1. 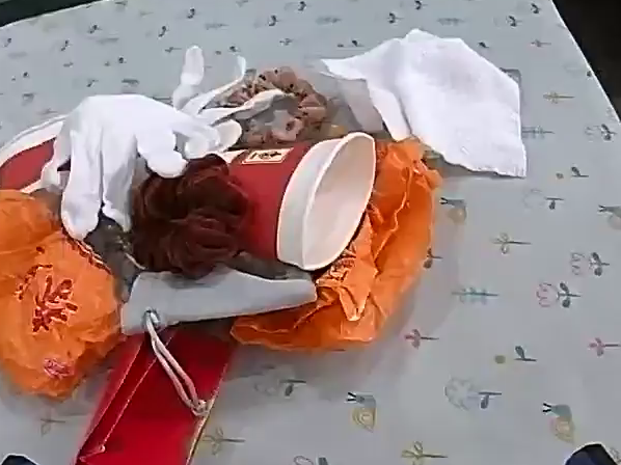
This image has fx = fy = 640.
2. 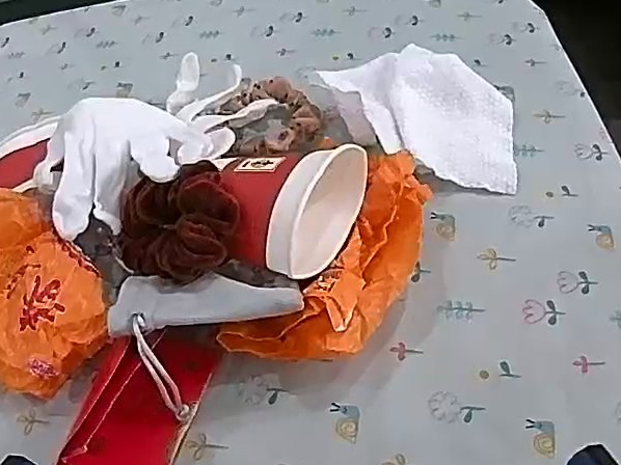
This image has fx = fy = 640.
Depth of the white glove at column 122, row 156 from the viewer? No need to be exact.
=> Around 36 centimetres
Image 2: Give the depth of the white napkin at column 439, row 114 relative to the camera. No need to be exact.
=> Around 40 centimetres
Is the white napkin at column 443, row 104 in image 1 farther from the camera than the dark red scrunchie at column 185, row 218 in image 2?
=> Yes
